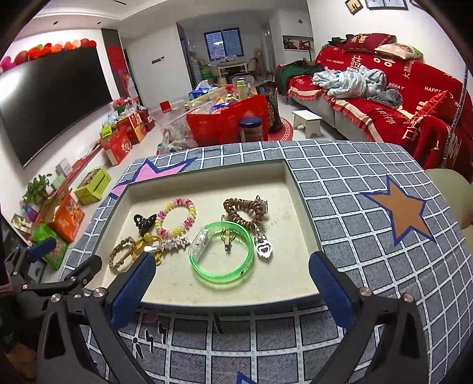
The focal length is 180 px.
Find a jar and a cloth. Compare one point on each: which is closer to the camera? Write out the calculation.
Jar: at (250, 125), depth: about 64.1 cm
Cloth: at (365, 83), depth: about 86.5 cm
Comparison: 64.1 < 86.5
Answer: jar
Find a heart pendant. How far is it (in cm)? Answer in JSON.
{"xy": [263, 245], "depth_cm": 20.1}
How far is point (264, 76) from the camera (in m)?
4.301
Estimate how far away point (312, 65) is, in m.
1.982
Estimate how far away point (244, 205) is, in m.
0.247
